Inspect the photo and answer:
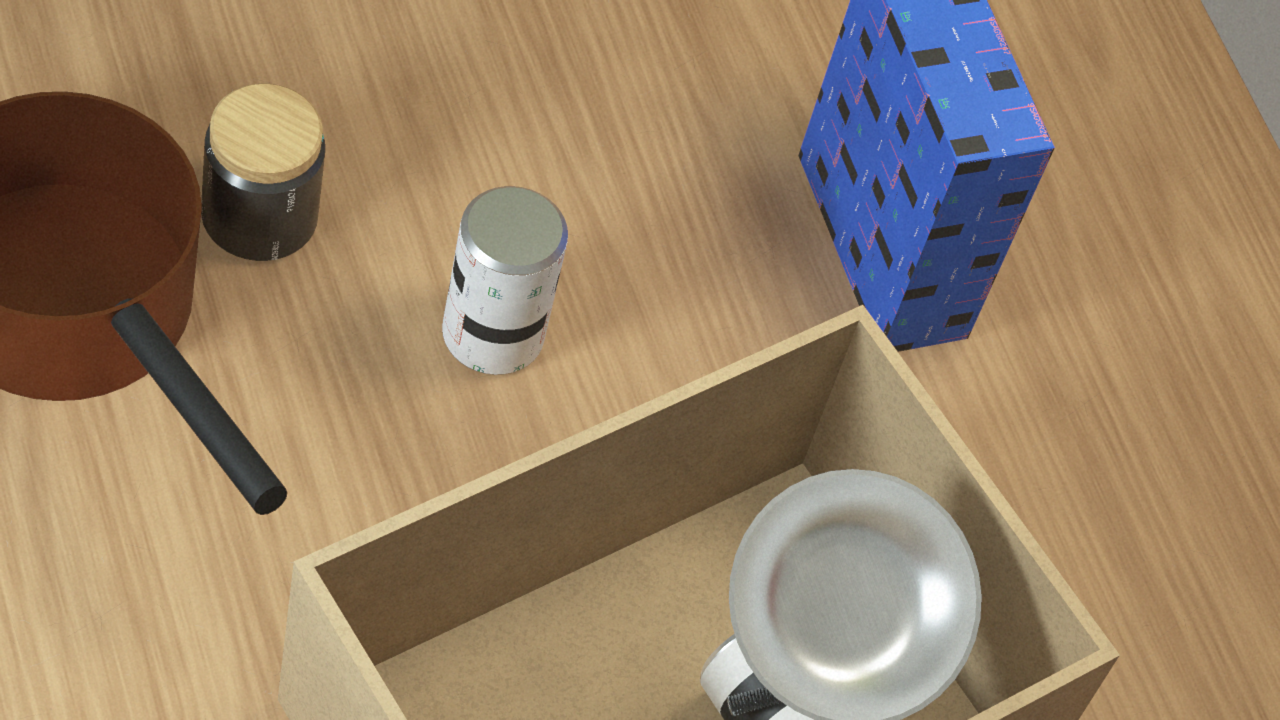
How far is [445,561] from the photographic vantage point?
1.685 m

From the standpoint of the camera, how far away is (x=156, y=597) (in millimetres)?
1757

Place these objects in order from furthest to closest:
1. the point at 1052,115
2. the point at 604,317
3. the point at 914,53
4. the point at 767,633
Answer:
the point at 1052,115 → the point at 604,317 → the point at 914,53 → the point at 767,633

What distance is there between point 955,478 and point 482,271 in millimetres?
314

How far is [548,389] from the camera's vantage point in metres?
1.879

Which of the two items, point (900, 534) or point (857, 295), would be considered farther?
point (857, 295)

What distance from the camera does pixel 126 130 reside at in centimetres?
184.5

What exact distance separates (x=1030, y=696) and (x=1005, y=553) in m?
0.105

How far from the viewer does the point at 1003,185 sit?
179.3 cm

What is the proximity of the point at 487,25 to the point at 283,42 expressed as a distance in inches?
5.58

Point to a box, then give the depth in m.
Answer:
(923, 161), 1.804 m

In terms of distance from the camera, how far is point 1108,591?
1.862 metres

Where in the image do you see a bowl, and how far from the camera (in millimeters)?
(855, 597), 1685 millimeters

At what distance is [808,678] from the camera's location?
5.472ft

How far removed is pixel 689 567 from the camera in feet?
5.974

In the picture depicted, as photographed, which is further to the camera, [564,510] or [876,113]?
[876,113]

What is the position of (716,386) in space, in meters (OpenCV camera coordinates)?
(0.044, 0.015, 1.698)

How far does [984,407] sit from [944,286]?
9.5 centimetres

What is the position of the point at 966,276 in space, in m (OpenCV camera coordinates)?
(0.208, -0.053, 1.876)
